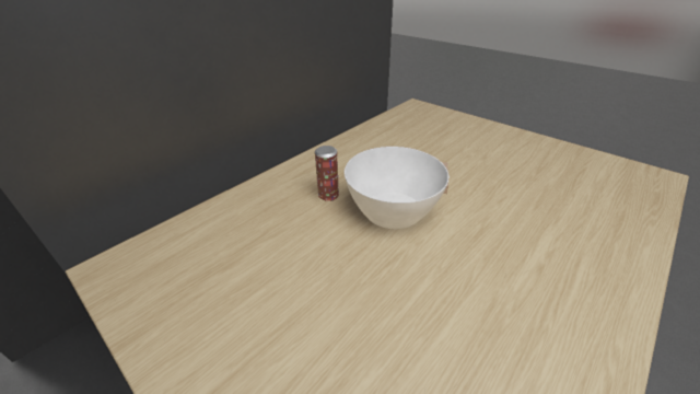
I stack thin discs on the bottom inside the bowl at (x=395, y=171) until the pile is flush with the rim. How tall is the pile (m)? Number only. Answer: 0.108
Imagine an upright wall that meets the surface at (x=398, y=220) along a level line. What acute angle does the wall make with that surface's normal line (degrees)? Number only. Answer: 64
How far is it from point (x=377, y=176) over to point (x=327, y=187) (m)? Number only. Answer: 0.136
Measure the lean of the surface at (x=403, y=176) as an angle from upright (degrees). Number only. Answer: 27
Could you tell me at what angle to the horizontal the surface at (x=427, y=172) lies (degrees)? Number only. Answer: 70
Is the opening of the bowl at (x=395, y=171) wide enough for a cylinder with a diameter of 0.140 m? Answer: Yes
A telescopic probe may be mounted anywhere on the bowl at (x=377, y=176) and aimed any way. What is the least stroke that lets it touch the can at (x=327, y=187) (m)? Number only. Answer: 0.028
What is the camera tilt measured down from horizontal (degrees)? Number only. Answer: 37
